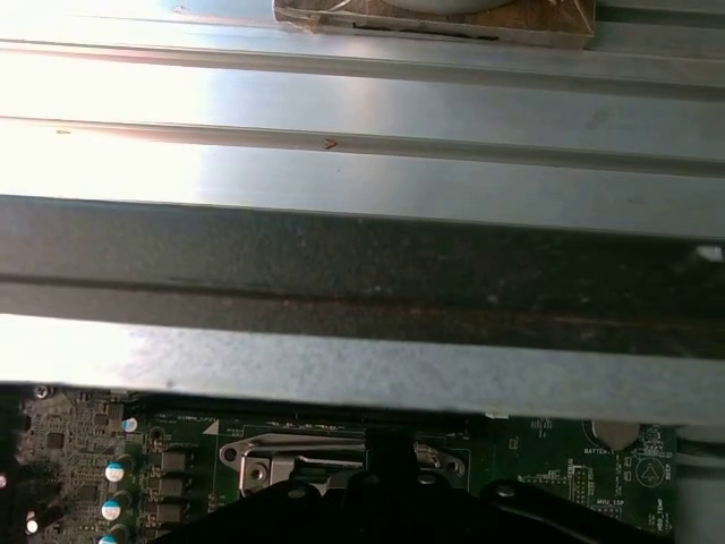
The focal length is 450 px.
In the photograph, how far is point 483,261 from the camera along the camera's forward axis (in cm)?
4.4

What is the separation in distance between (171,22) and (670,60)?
25.6cm

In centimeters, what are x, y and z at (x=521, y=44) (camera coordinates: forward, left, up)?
(22.7, -8.2, 11.8)

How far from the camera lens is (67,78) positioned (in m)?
0.225

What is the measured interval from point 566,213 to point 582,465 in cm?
11.6

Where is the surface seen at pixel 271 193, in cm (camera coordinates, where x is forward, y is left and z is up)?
(22.2, 4.4, 4.1)

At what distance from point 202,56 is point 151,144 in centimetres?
5.2

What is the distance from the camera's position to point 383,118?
224 mm

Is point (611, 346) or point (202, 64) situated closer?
point (611, 346)

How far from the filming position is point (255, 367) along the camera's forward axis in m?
0.044

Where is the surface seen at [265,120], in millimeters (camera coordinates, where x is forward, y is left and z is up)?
(224, 47, 78)

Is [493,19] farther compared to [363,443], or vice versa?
[493,19]

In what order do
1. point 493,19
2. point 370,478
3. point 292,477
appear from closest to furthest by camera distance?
point 370,478, point 292,477, point 493,19

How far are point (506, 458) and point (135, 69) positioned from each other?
0.256m

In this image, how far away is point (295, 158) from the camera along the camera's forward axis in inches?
8.78

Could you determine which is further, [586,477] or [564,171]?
[564,171]

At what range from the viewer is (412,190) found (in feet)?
0.728

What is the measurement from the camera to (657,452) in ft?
0.628

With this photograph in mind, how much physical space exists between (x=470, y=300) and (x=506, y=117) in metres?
0.207

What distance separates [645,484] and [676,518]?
34 mm

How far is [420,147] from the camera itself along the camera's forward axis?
0.732ft

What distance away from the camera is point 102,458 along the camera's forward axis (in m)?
0.188

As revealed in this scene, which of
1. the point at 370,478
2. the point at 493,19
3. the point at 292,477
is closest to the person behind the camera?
the point at 370,478
